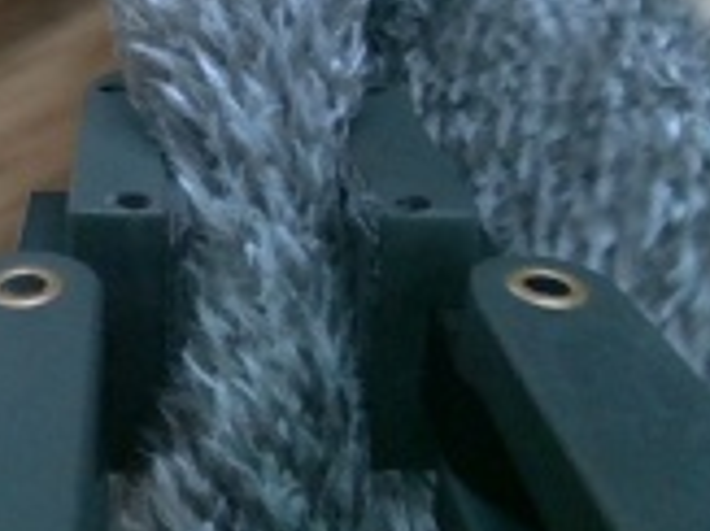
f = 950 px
> Tell me how far into the scene point (620, 119) sits, measured from the camera. Give it in centimetres. Tell me briefly.
The camera is 12.7 cm from point (620, 119).
> which one closer to camera, point (80, 372) or point (45, 241)? Tell me briefly.
Point (80, 372), by the look of it.
> please estimate depth for point (328, 215)
Give it in centimetres. Tell me briefly.
Roughly 9.3 cm from the viewpoint.
> Looking at this photo, what's the depth of point (180, 245)? Give it in centimetres. Tell me briefly.
The depth is 8.8 cm.
> I'm wondering how far point (45, 241) is from point (564, 350). Give it in centimetres. Tell me briefly.
That's roughly 4.8 cm.
> Guess how far point (498, 415) is from the lens. Give it in centimetres. Tell me briefly.
It's roughly 7.3 cm from the lens.
